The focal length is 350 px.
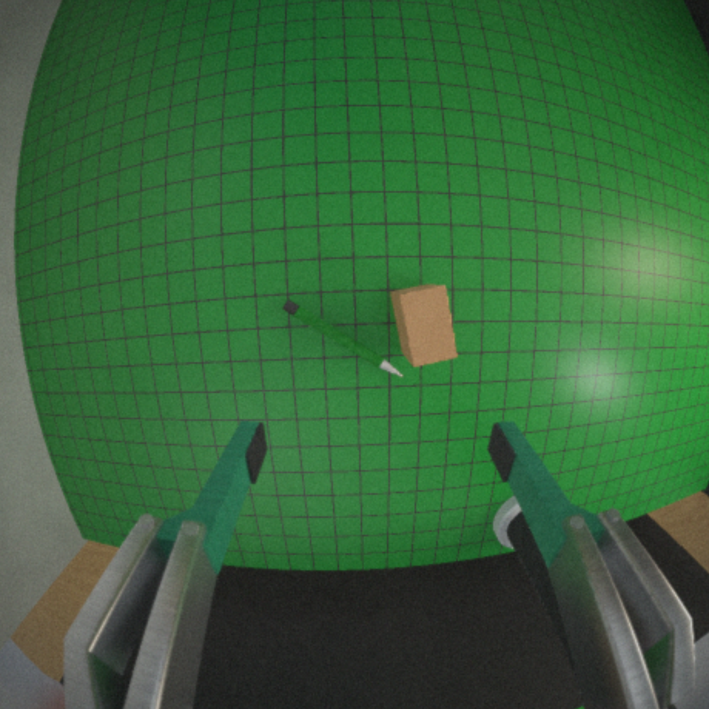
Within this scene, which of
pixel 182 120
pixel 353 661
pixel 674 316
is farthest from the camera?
pixel 353 661

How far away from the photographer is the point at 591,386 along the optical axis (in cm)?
37.7

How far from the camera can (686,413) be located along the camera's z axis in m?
0.39

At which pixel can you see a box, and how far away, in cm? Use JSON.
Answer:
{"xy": [424, 324], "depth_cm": 29.2}

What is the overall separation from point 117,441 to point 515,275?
0.53 m

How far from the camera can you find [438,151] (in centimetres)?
32.0

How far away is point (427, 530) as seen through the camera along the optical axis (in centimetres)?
41.5

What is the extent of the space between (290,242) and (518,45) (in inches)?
15.18

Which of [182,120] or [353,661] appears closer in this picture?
[182,120]

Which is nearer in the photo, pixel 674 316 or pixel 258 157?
pixel 258 157

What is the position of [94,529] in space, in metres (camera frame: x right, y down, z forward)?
(-0.425, 0.284, 0.416)

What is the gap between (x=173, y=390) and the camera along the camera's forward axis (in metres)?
0.37

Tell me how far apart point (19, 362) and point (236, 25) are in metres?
0.53

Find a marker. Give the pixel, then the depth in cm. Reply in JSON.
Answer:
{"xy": [338, 336], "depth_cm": 34.7}

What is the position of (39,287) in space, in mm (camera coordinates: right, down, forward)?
(-424, -94, 335)

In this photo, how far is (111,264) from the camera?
1.100 ft

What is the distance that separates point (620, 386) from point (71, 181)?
76.5cm

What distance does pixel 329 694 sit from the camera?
34.1cm

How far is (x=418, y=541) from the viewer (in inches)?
16.47
